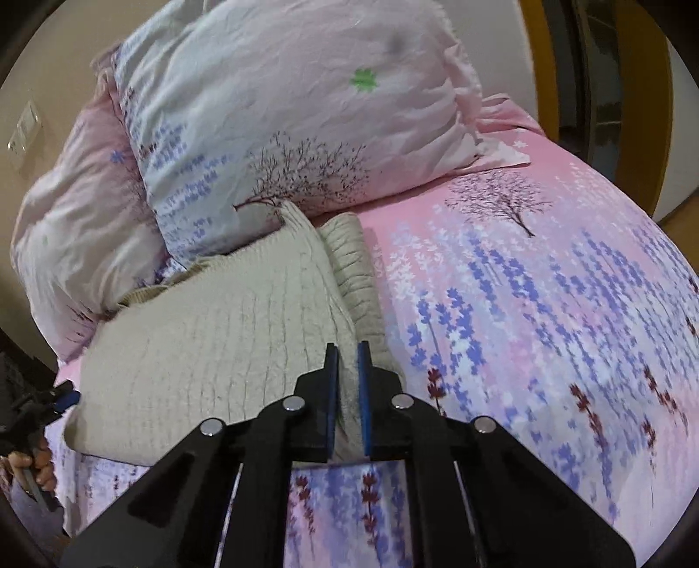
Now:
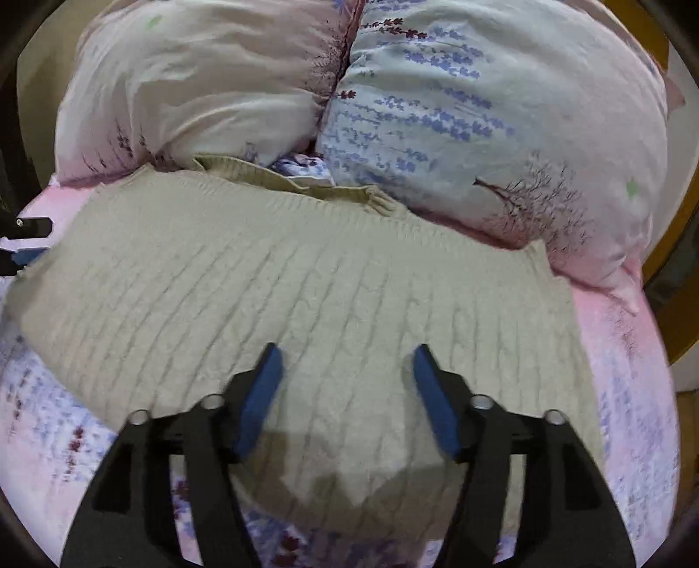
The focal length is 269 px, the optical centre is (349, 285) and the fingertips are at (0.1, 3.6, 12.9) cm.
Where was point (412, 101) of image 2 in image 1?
[175, 192]
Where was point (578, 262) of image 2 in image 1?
[373, 183]
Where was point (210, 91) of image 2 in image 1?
[98, 263]
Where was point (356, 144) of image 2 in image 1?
[174, 240]
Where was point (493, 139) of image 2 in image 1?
[219, 175]
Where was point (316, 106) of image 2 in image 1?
[152, 228]
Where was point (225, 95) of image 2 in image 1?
[106, 260]
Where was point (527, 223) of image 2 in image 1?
[292, 198]
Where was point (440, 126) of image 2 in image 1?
[194, 196]
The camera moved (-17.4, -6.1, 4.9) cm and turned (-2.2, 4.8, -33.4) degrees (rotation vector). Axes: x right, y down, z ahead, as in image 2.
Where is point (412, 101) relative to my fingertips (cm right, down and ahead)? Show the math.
In image 1: (175, 192)
Lens distortion: too large to triangulate
Estimated depth ≈ 17.7 cm
Right of the camera ≈ 5.1 cm
Down from the camera ≈ -15.0 cm
Offset = (right, down, depth) - fingertips = (5.1, -15.0, 17.7) - (0.1, 3.6, 12.9) = (5.0, -18.6, 4.8) cm
Between the fingers? no
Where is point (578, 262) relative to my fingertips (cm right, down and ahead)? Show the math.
In image 1: (373, 183)
Lens distortion: too large to triangulate
Estimated depth ≈ 19.8 cm
Right of the camera ≈ 23.2 cm
Down from the camera ≈ -2.4 cm
Offset = (right, down, depth) - fingertips = (23.2, -2.4, 19.8) - (0.1, 3.6, 12.9) = (23.1, -6.0, 6.9) cm
Between the fingers? no
